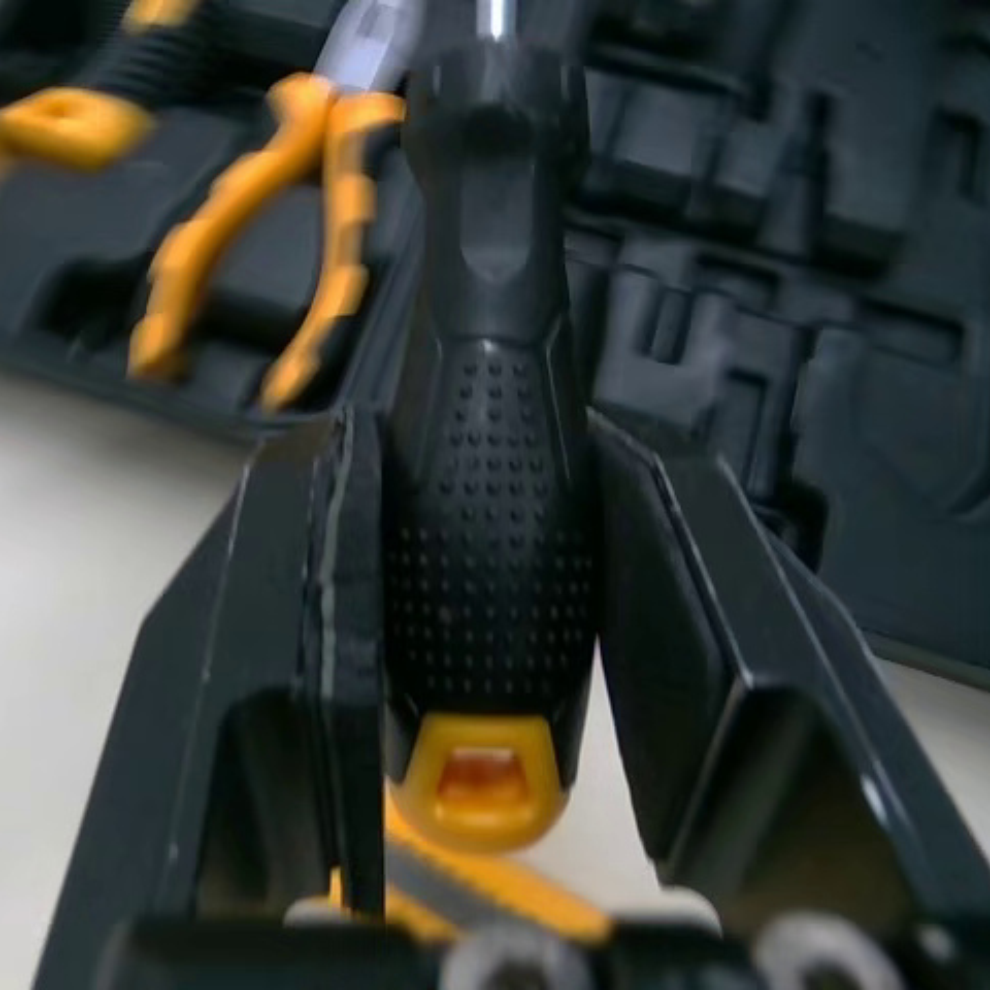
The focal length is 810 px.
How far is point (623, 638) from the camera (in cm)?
7.4
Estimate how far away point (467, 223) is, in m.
0.085
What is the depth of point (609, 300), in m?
0.211
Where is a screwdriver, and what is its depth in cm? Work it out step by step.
Location: (493, 526)
Opposite edges: (388, 425), (584, 425)
Size in the image = 584 - 388 = 196 px
True size ~ 1.9 cm
Distance from the camera = focal length * true size / size in the image = 810 * 1.9 / 196 = 7.9 cm
